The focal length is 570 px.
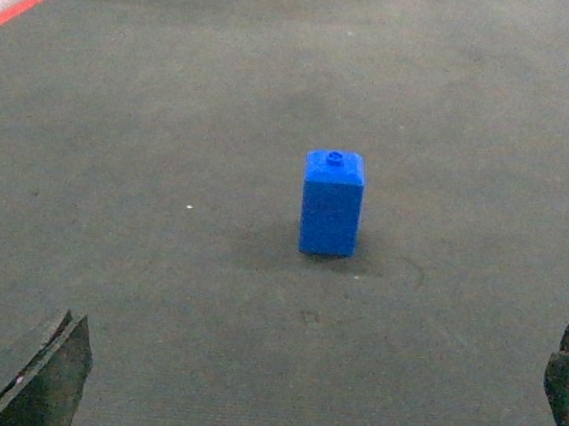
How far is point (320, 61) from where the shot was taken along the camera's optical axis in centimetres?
87.9

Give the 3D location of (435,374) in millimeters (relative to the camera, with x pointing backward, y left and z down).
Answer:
(-364, -94, 102)

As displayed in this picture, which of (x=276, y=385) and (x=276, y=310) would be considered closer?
(x=276, y=385)

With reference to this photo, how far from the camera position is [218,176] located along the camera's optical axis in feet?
1.833

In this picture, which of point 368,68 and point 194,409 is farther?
point 368,68

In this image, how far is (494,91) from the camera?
80.8 centimetres

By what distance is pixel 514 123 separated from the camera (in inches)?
28.14

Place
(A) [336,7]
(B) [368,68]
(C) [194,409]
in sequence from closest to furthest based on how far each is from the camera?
1. (C) [194,409]
2. (B) [368,68]
3. (A) [336,7]

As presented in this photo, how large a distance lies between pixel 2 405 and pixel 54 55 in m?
0.872

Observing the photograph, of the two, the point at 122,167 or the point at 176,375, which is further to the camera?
the point at 122,167

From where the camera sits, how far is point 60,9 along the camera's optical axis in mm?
1078

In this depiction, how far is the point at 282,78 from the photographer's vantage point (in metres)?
0.807

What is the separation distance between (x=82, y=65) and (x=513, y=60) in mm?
684

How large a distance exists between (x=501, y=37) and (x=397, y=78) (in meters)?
0.353

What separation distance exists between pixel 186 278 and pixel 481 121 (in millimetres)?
460

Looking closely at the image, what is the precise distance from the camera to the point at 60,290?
1.343 feet

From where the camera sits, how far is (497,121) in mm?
716

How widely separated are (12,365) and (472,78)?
85.8 centimetres

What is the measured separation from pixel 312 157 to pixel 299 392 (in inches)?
7.08

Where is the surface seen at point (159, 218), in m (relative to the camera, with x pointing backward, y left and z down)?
(-0.490, 0.108, 0.005)

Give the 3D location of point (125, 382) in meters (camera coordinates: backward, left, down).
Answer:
(-0.346, 0.096, 0.102)

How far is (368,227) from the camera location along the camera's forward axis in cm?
49.3

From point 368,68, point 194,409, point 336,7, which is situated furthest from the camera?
point 336,7
